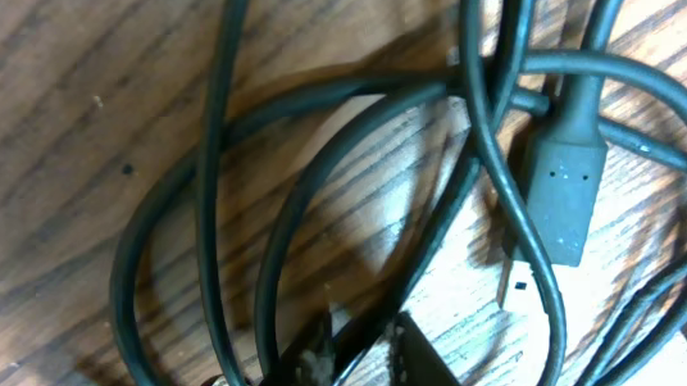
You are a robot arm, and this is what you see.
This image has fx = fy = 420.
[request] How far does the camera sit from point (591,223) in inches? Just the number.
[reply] 3.7
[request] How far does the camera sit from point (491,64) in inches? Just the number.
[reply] 2.9
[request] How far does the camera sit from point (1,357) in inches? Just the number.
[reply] 3.6
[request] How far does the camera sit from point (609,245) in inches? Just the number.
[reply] 3.8
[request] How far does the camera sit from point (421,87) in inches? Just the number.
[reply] 2.9
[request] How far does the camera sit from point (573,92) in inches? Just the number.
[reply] 3.0
